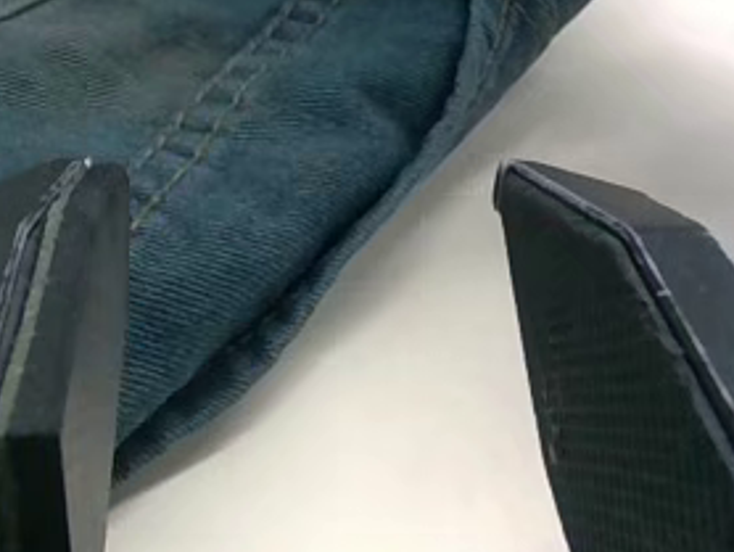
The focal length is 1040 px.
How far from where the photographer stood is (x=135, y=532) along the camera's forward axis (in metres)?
0.15

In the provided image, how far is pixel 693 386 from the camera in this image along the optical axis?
2.67 inches

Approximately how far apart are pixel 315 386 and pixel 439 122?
0.06m

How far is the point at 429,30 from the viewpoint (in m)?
0.22

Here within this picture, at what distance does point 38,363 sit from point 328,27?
163 mm

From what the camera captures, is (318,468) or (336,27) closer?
(318,468)

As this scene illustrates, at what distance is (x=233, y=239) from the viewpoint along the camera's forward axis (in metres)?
0.17

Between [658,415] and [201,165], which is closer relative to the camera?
[658,415]

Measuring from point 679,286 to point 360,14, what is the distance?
0.519 feet

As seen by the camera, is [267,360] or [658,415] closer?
[658,415]

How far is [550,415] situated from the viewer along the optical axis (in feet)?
0.30

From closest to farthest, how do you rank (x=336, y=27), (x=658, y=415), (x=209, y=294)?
(x=658, y=415) → (x=209, y=294) → (x=336, y=27)

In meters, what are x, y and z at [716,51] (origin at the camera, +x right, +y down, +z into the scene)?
(0.094, -0.061, 0.284)

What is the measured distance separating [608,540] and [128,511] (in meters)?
0.09

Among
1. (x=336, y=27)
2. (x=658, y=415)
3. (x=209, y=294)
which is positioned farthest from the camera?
(x=336, y=27)

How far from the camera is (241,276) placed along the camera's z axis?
0.553ft

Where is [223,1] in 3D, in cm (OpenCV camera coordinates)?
(-3.1, -5.8, 21.2)

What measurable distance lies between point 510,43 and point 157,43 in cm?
7.6

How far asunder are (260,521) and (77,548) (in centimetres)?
10.1

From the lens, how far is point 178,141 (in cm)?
18.2

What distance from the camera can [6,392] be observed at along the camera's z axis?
2.37 inches

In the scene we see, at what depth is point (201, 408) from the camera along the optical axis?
16.3 centimetres

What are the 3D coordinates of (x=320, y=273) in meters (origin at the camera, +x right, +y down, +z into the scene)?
(-0.009, -0.001, 0.182)
